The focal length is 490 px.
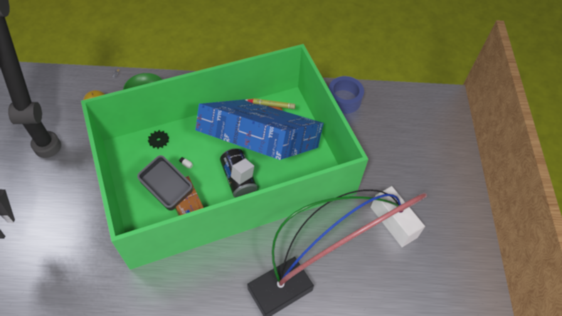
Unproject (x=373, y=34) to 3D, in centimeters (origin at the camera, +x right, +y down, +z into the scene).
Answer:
(51.8, -69.1, 276.8)

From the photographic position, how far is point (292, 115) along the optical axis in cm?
129.9

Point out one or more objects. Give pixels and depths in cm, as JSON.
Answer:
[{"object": "marker", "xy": [272, 103], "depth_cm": 133.9}, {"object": "gear", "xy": [157, 136], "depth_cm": 136.9}, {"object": "block", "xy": [242, 171], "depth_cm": 119.8}]

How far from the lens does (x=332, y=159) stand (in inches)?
53.50

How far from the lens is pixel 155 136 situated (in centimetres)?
136.9

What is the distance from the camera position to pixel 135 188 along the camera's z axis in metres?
1.290

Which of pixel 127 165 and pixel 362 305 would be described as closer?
pixel 362 305

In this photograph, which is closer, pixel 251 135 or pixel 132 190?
pixel 251 135

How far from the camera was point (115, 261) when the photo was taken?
1.185 meters

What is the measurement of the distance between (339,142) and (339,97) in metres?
0.184

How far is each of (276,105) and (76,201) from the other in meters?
0.578

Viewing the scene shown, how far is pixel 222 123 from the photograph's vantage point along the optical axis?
3.932 feet

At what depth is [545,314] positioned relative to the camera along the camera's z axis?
3.335ft

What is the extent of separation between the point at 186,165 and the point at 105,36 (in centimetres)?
169.4

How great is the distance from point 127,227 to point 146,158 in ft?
0.672

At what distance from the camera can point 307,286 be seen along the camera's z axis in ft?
3.691

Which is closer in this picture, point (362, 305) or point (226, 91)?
point (362, 305)

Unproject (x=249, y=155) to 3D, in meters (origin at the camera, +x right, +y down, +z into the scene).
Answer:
(-0.087, -0.008, 1.358)
